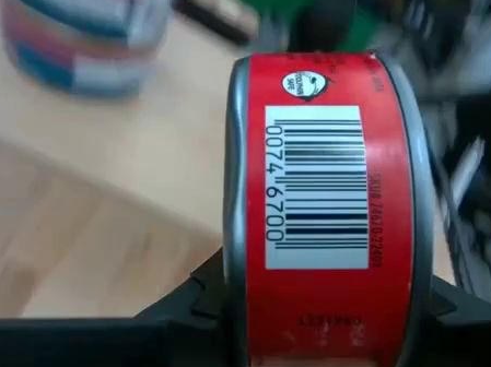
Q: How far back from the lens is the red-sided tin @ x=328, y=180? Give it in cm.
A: About 6.4 centimetres.
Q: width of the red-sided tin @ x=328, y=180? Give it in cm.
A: About 3.7 centimetres.
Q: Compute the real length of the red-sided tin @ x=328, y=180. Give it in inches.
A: About 2.5 inches.
